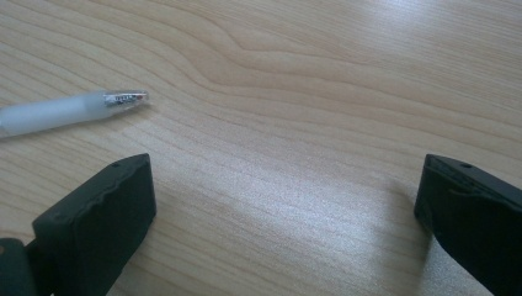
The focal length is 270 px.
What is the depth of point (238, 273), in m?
0.09
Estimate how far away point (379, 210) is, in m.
0.10
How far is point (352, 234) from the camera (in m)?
0.09
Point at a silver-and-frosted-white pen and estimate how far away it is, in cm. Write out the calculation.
Pixel: (67, 111)
Edge pixels: (70, 96), (75, 123)
Size in pixels = sqrt((75 - 70)^2 + (123 - 96)^2) = 27 px
True size: about 1.1 cm
Depth = focal length * true size / size in pixels = 270 * 1.1 / 27 = 11.0 cm
